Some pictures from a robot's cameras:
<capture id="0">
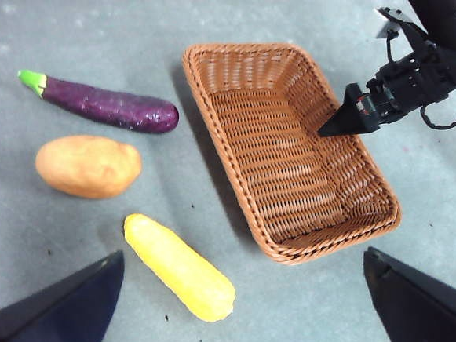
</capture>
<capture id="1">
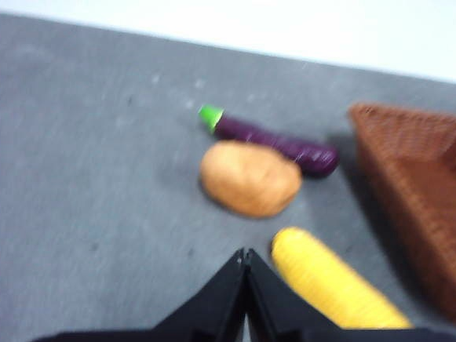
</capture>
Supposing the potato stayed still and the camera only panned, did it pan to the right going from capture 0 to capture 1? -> no
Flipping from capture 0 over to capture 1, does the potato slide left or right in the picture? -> right
